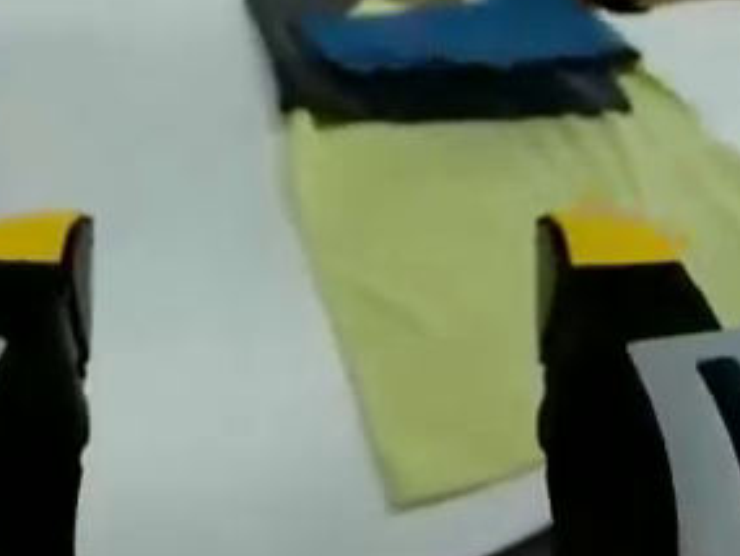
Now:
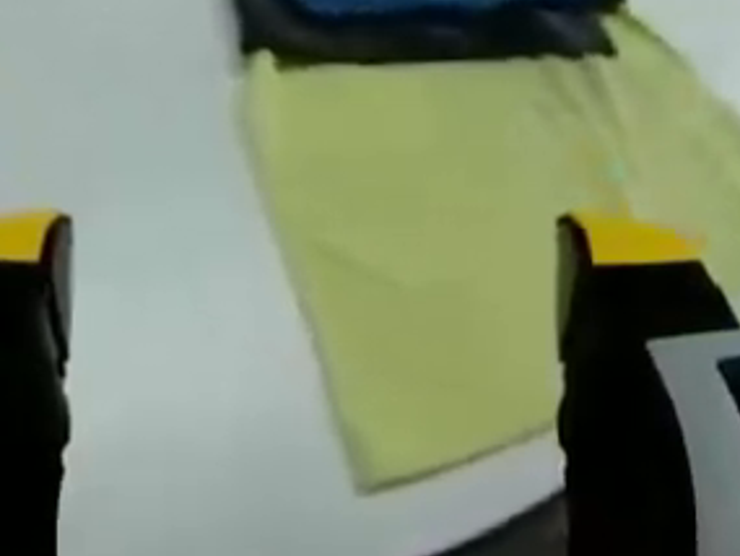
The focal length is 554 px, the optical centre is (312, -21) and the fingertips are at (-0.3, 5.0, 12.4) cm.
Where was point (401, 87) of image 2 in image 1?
[433, 144]
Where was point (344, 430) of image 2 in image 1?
[378, 455]
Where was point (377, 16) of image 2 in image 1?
[409, 76]
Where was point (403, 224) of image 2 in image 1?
[434, 272]
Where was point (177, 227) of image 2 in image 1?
[218, 271]
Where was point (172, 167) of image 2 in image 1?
[214, 216]
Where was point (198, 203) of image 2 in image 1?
[239, 250]
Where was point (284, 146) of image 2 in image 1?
[323, 201]
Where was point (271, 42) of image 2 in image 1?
[308, 102]
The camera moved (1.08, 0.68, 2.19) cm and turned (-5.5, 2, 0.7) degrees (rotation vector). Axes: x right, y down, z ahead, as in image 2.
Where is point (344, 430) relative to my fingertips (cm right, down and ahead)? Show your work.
Match in image 1: (378, 455)
Lens distortion: too large to triangulate
Depth: about 15.6 cm
Right of the camera: about 1.2 cm
Down from the camera: about 16.9 cm
From the fingertips = (right, down, depth) - fingertips = (1.2, 16.9, 15.6) - (-0.3, 5.0, 12.4) = (1.5, 11.9, 3.2) cm
Would closing now pinch that exact spot? no
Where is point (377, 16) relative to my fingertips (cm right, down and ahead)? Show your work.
Match in image 1: (409, 76)
Lens distortion: too large to triangulate
Depth: about 37.2 cm
Right of the camera = (x - centre x) * depth / focal length = (377 - 312) * 37.2 / 554 = 4.4 cm
Down from the camera = (y - centre y) * depth / focal length = (16 - (-21)) * 37.2 / 554 = 2.5 cm
From the fingertips = (right, down, depth) - fingertips = (4.4, 2.5, 37.2) - (-0.3, 5.0, 12.4) = (4.7, -2.5, 24.8) cm
Would closing now pinch that exact spot? no
